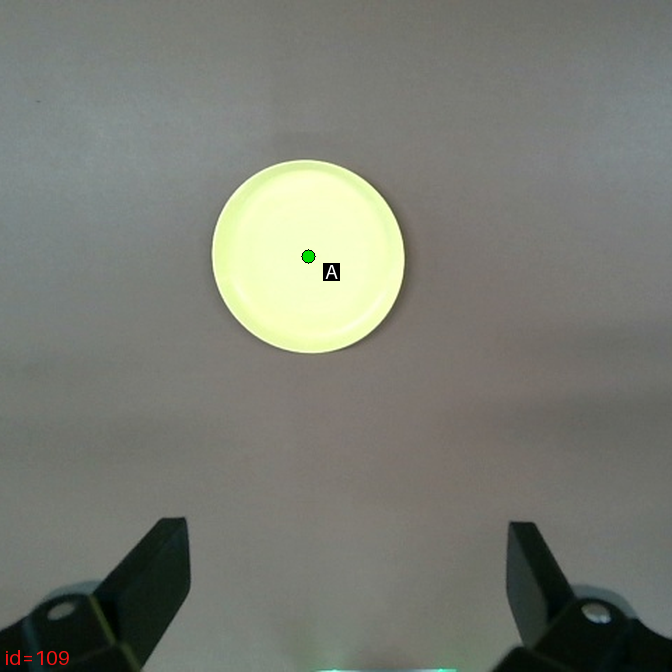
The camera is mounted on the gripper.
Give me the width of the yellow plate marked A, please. Approximately 0.187 m
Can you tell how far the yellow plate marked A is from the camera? Approximately 0.534 m
